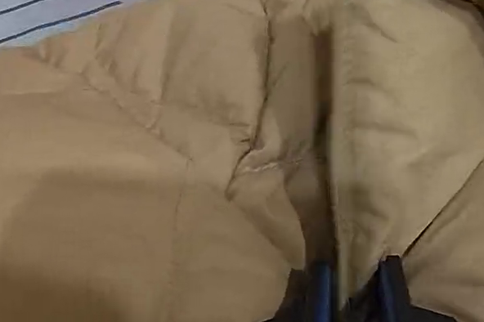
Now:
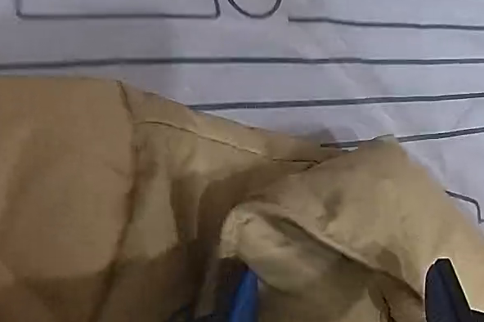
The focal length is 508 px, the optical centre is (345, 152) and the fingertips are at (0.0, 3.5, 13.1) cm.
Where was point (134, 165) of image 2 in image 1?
[265, 12]
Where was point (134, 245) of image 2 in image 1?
[281, 56]
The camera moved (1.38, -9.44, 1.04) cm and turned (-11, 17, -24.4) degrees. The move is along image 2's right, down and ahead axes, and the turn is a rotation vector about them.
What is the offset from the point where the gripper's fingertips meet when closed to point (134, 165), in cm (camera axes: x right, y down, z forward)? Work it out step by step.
In image 1: (265, 12)
Lens distortion: significant, but it mostly cancels in the depth
Corrected for the turn = (265, 12) rotated by (11, -17, 24.4) degrees = (191, -174)
Parallax in y = -174 - 165 = -339 px
Pixels from centre = -174 - 152 = -326 px
Depth = (focal length * move down - pixels from centre * move ahead) / parallax = (508 * (-9.44) - (-326) * 1.04) / (-339) = (-4795.52 - (-339.04)) / (-339) = -4456.48 / (-339) = 13.1 cm
Right of the camera: about -5.8 cm
Down from the camera: about 0.4 cm
Offset = (right, down, depth) - fingertips = (-5.8, 0.4, 13.1) - (0.0, 3.5, 13.1) = (-5.8, -3.1, 0.0) cm
Between the fingers? no
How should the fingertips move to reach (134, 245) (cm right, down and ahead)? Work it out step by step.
In image 1: (281, 56)
Lens distortion: significant, but it mostly cancels in the depth
Corrected for the turn = (281, 56) rotated by (11, -17, 24.4) degrees = (189, -115)
Parallax in y = -115 - 245 = -360 px
Pixels from centre = -115 - 152 = -267 px
Depth = (focal length * move down - pixels from centre * move ahead) / parallax = (508 * (-9.44) - (-267) * 1.04) / (-360) = (-4795.52 - (-277.68)) / (-360) = -4517.84 / (-360) = 12.5 cm
Right of the camera: about -5.6 cm
Down from the camera: about 2.5 cm
Offset = (right, down, depth) - fingertips = (-5.6, 2.5, 12.5) - (0.0, 3.5, 13.1) = (-5.6, -1.0, -0.6) cm
Between the fingers? no
